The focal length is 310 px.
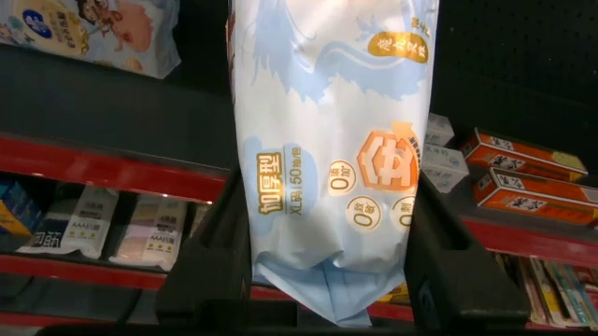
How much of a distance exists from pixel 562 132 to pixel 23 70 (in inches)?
34.76

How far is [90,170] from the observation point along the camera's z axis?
1.138ft

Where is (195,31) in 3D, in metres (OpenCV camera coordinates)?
(-0.160, -0.225, 0.496)

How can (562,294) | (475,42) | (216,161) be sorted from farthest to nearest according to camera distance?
(562,294), (475,42), (216,161)

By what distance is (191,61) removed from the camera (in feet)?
1.53

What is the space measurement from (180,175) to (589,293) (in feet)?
4.02

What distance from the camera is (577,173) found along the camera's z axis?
46.9cm

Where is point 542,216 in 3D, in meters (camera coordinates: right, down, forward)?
(0.356, 0.066, 0.436)

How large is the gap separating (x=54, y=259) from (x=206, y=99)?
50.4cm

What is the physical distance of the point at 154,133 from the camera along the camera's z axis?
14.68 inches

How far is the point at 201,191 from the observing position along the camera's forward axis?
363mm

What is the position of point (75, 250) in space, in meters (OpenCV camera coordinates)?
(-0.451, 0.167, 0.632)

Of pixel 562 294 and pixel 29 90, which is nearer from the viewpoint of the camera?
pixel 29 90

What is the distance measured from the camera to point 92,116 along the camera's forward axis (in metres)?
0.37

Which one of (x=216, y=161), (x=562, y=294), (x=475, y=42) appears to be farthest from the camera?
(x=562, y=294)

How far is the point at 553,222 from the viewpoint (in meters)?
0.44

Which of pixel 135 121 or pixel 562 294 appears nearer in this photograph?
pixel 135 121

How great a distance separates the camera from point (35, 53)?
41.0 cm

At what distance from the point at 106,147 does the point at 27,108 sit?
10.5 cm

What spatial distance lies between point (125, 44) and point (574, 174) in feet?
2.21

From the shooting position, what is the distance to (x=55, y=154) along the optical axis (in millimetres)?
337

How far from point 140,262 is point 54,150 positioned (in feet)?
1.29

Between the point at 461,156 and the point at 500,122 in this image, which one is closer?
the point at 461,156
